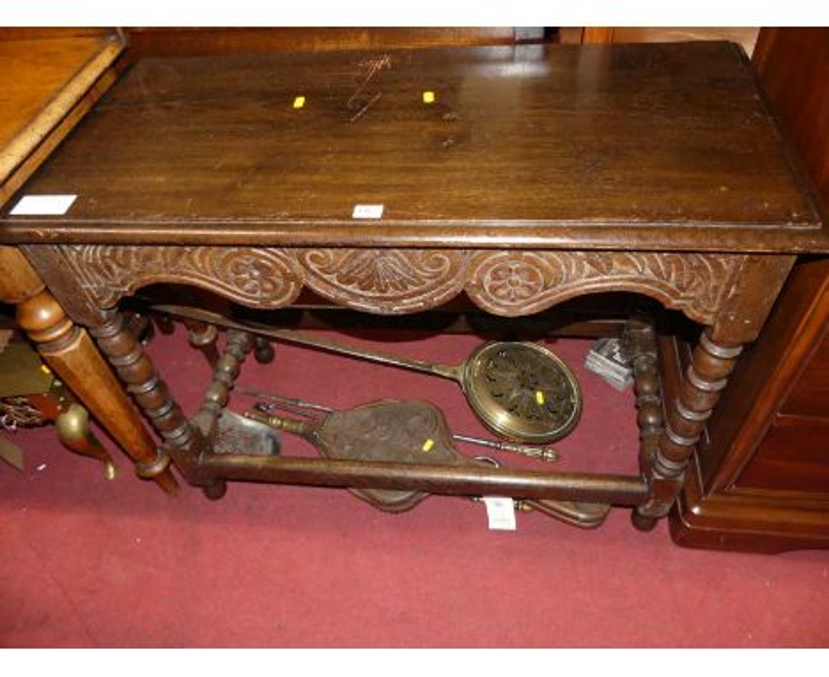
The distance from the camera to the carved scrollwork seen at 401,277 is 1.033 meters.
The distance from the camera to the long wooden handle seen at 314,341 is 1.596 meters.
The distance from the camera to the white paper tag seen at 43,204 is 1.030 meters.
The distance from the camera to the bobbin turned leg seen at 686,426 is 1.210 meters.
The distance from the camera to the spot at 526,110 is 1.119 meters.
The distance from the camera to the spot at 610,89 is 1.148 meters.
